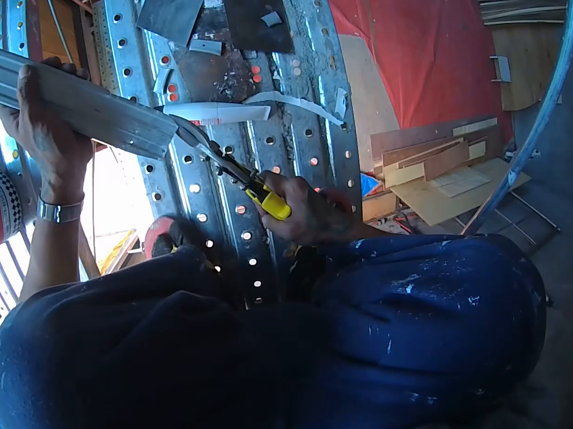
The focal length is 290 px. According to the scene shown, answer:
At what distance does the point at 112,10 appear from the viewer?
1.053ft

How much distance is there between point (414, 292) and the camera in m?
0.177

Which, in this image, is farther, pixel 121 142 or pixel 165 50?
pixel 165 50

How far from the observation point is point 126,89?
373mm

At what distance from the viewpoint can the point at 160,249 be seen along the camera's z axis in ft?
1.448

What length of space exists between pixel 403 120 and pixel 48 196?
12.118ft

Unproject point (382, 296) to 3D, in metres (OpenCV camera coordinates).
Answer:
(0.075, 0.062, 0.203)

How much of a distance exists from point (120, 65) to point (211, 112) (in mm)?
184

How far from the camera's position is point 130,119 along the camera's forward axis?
225 millimetres

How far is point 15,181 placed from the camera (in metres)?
0.357

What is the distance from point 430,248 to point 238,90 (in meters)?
0.354

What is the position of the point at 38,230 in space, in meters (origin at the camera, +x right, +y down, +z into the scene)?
(-0.227, 0.020, 0.190)

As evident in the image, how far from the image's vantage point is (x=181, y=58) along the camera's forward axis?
1.227ft

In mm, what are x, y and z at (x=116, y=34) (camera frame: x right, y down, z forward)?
(-266, -301, 338)

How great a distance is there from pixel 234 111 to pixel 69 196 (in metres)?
0.264

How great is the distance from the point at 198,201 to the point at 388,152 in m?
3.311

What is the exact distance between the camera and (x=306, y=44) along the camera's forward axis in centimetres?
41.6

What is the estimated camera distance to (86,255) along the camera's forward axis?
467mm

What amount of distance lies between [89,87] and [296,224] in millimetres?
263
